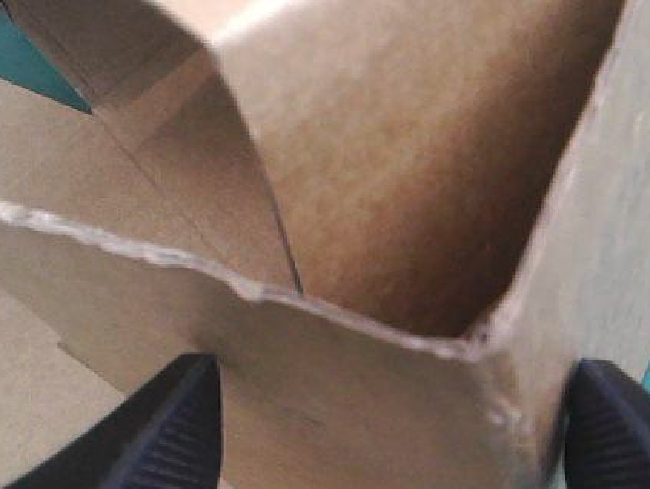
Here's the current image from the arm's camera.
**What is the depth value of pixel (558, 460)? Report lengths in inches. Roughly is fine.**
Somewhere near 5 inches.

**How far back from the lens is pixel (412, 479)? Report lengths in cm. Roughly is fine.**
Around 13 centimetres.

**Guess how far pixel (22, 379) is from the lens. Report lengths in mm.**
Somewhere near 329 millimetres.

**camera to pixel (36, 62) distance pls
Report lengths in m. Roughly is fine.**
Depth: 0.42 metres.

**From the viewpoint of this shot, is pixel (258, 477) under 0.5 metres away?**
Yep.

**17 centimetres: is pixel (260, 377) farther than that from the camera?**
Nope.

